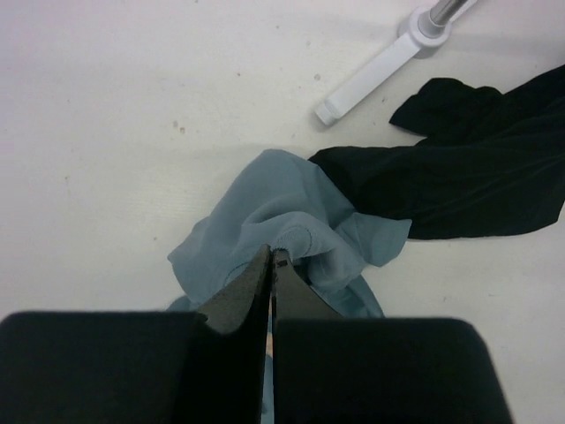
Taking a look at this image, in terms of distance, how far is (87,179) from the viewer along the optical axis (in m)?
0.400

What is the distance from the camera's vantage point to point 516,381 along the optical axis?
16.51 inches

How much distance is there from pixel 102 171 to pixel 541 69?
588 millimetres

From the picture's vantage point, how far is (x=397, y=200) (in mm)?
343

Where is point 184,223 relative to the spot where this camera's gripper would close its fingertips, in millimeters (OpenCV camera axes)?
(-113, -14, 256)

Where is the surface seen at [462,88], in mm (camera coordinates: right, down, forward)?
(217, -157, 424)

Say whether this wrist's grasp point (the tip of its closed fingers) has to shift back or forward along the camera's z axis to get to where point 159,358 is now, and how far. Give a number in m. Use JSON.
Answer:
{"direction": "back", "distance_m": 0.117}

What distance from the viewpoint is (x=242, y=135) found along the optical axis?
421 millimetres

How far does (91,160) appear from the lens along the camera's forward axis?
1.321 feet

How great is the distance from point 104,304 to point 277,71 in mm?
346

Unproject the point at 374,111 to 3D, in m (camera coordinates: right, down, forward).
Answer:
(0.111, -0.132, 0.439)

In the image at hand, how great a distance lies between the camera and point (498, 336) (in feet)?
1.388

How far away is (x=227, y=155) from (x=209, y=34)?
0.158 meters

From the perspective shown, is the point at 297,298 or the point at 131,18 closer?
the point at 297,298

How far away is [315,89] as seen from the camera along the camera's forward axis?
43.5 cm

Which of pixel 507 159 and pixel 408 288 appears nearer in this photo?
pixel 507 159

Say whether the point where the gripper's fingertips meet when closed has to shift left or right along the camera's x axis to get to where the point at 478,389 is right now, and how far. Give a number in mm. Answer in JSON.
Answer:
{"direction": "right", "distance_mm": 25}

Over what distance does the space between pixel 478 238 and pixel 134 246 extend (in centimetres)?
42.1

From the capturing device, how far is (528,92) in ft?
1.384

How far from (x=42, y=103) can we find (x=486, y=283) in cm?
58.5

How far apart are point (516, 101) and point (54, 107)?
550mm

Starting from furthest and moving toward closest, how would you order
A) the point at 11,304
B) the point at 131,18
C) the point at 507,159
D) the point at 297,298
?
the point at 131,18, the point at 11,304, the point at 507,159, the point at 297,298

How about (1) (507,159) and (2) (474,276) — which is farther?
(2) (474,276)

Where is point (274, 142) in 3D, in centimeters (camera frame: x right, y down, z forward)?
(-1.6, -8.9, 42.4)

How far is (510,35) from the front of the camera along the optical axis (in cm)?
46.7

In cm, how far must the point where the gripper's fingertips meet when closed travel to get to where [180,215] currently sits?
28.4

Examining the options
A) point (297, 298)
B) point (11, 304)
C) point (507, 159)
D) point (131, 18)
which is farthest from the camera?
point (131, 18)
